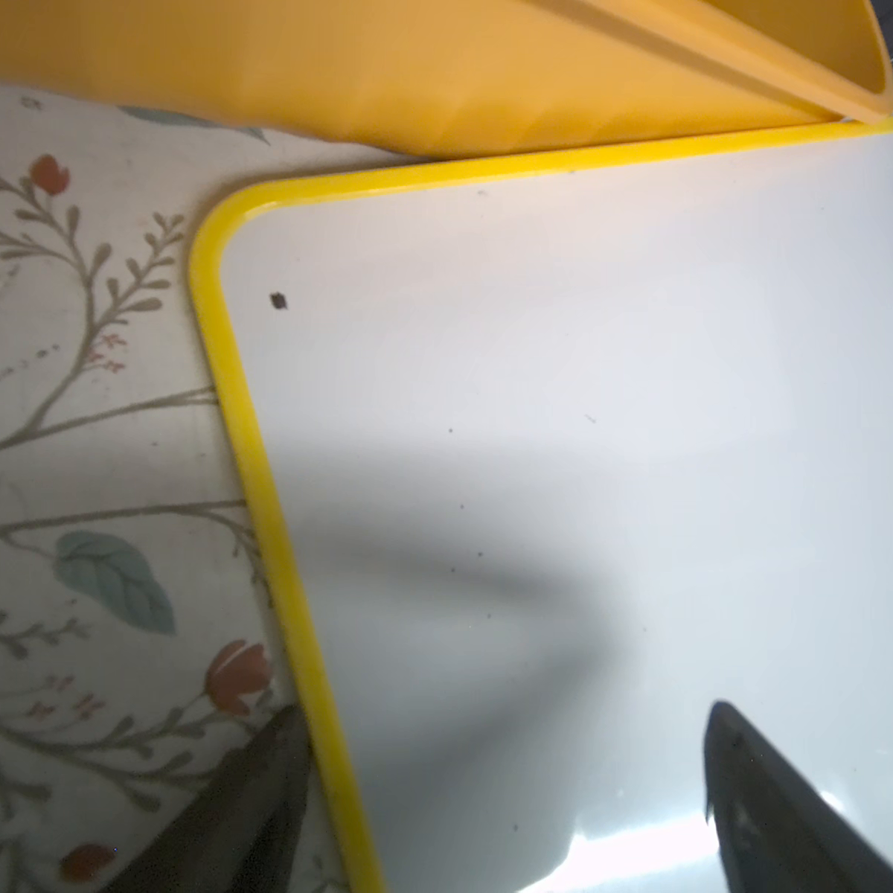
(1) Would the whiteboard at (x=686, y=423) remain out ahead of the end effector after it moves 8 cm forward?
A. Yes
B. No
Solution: B
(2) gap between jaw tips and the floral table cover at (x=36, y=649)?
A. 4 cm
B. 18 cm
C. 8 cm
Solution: C
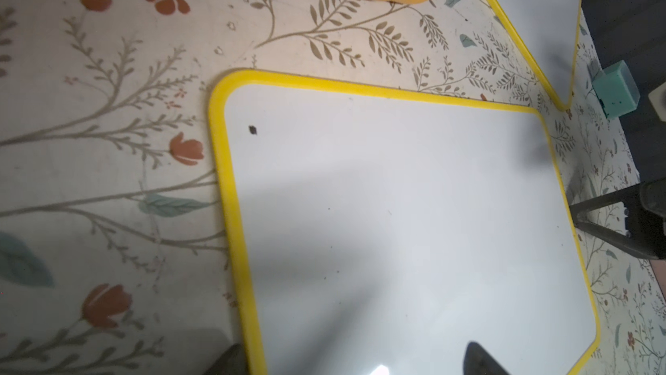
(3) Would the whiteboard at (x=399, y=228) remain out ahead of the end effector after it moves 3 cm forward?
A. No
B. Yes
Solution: B
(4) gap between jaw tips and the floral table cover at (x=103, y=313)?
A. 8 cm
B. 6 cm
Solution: A
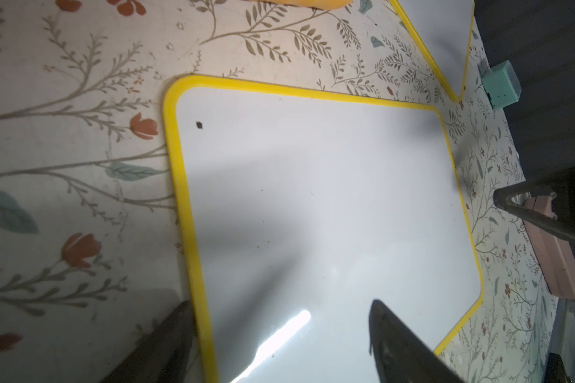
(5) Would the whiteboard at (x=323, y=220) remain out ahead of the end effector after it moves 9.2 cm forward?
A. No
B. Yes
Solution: A
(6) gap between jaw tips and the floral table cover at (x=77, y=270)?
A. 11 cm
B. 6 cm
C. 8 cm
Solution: C
